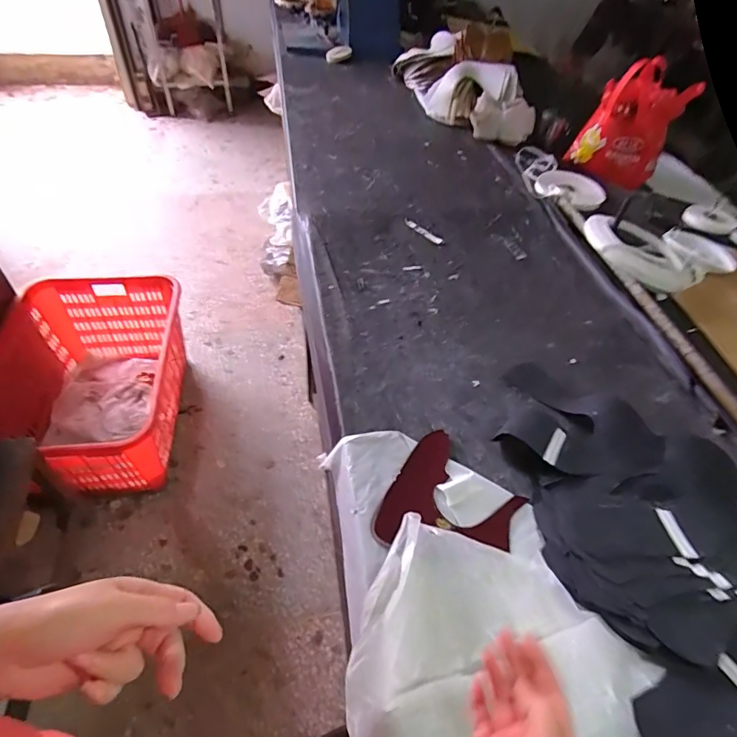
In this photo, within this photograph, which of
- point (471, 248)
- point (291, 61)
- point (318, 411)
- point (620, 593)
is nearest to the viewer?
point (620, 593)

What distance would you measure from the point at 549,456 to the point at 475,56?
1.381 meters

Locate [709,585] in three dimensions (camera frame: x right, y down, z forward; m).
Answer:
(0.382, 0.243, 0.515)

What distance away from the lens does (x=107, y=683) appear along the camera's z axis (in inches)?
11.90

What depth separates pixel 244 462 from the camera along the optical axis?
1412 millimetres

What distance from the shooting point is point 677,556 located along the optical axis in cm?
53.6

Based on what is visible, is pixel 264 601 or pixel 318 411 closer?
pixel 264 601

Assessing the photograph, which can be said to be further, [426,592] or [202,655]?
[202,655]

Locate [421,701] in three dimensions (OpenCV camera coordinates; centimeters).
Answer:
(5.2, 33.0, 45.6)

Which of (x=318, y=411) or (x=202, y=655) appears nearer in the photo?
(x=202, y=655)

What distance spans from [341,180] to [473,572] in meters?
0.936

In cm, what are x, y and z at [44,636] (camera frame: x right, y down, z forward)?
(-19.8, 16.4, 28.2)

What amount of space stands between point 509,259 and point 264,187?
82.88 inches

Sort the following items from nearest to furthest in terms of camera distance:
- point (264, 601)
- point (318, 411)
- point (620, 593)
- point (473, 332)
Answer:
1. point (620, 593)
2. point (473, 332)
3. point (264, 601)
4. point (318, 411)

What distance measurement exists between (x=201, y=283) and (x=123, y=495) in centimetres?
109.2

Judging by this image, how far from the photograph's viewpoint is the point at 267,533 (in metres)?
1.271

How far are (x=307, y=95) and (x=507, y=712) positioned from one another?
1.715 m

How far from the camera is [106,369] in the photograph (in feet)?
5.220

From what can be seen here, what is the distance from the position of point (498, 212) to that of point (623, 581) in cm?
82.5

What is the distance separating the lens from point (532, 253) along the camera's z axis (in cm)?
100.5

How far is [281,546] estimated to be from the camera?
1.245 meters

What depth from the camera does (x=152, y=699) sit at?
1.028 m

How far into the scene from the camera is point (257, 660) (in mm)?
1069
